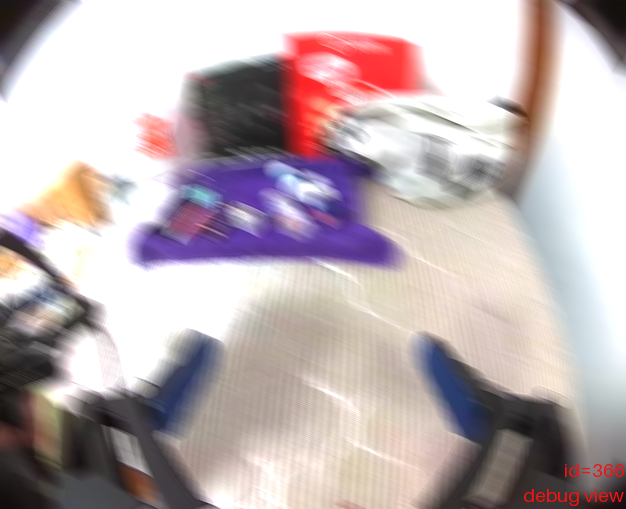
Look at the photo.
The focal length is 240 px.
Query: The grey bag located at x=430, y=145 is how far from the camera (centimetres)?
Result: around 29.6 centimeters
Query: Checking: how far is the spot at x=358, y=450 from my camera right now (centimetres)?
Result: around 17.7 centimeters
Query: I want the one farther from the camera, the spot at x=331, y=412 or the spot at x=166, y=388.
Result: the spot at x=331, y=412
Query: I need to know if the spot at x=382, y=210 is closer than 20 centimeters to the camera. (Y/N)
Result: N
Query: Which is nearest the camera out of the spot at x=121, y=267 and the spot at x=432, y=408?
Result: the spot at x=432, y=408
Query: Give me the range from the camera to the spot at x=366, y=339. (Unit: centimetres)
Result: around 24.9 centimeters
